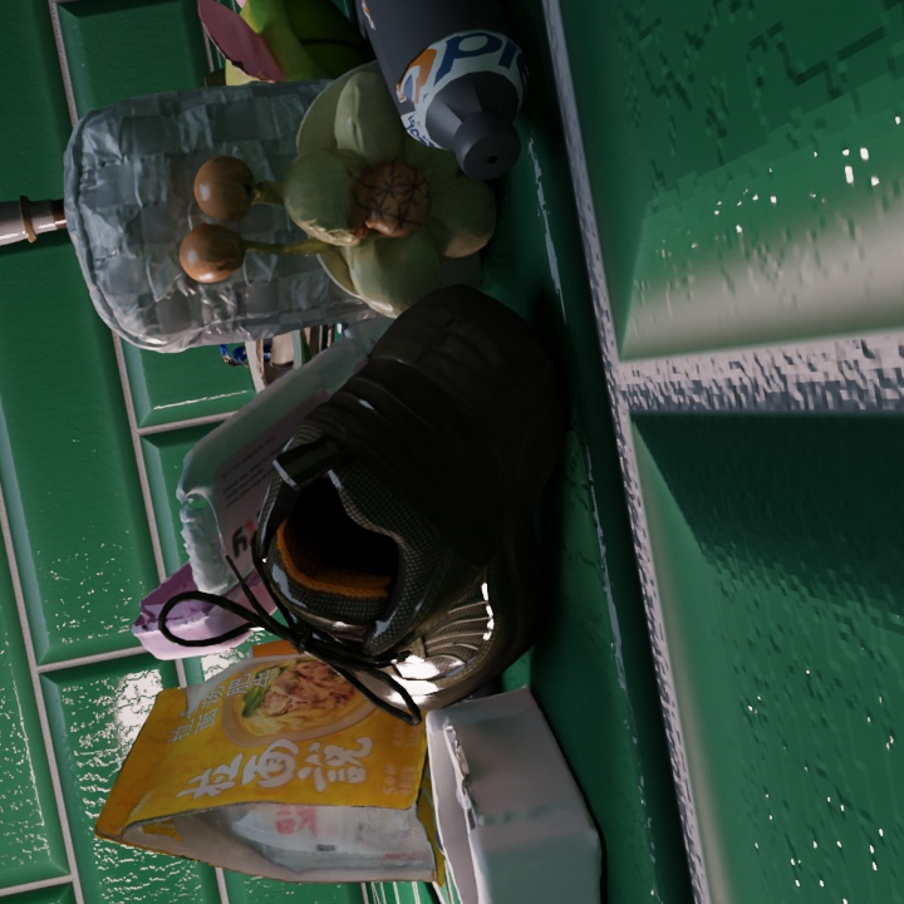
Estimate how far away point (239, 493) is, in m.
0.514
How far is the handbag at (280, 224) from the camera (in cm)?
47.5
